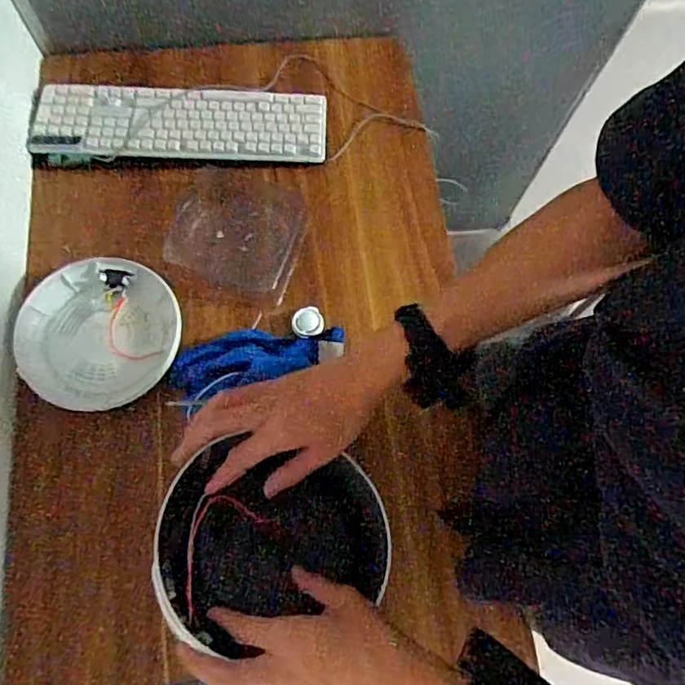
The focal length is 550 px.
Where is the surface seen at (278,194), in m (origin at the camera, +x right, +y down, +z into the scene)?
(-0.095, -0.219, 0.808)

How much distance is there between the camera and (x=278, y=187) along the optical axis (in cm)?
81.2

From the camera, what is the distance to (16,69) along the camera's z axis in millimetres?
922

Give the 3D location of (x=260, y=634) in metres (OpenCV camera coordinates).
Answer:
(-0.064, 0.228, 0.428)

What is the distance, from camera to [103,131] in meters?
0.837

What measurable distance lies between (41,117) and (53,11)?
0.551ft

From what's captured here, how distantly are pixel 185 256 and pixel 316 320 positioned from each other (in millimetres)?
214

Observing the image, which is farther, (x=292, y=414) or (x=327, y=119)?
(x=327, y=119)

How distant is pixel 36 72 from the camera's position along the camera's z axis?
3.094 feet

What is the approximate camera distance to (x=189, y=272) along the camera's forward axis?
758 millimetres

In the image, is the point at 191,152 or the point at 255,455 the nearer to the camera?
the point at 255,455

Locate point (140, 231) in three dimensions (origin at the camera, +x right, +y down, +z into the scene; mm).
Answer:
(-295, -163, 799)

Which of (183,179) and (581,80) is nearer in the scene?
(183,179)

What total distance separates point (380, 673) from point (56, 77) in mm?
1056

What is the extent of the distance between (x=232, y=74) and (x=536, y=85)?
576mm

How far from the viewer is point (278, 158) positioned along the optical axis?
82.2 centimetres

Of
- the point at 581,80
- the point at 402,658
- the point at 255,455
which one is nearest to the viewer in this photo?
the point at 402,658

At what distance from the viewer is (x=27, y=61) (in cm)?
92.9

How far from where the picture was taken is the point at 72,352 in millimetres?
710

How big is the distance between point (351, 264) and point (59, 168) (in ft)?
1.544

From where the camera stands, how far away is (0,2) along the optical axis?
86.6cm

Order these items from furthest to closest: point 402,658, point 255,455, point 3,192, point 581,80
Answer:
point 581,80 → point 3,192 → point 255,455 → point 402,658

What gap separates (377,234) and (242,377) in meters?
0.293
